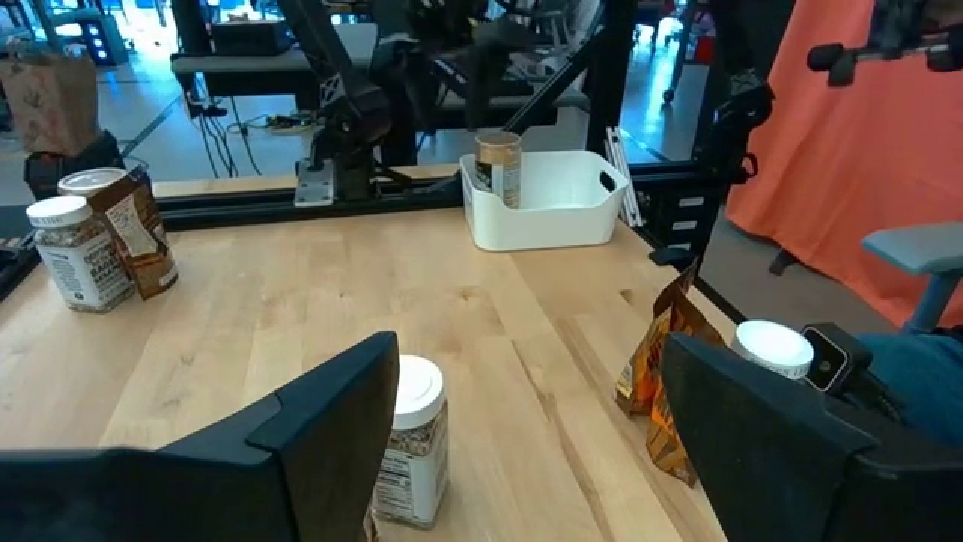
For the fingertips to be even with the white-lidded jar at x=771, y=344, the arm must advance 173 mm.
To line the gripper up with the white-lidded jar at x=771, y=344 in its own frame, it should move 167 mm right and 87 mm down.
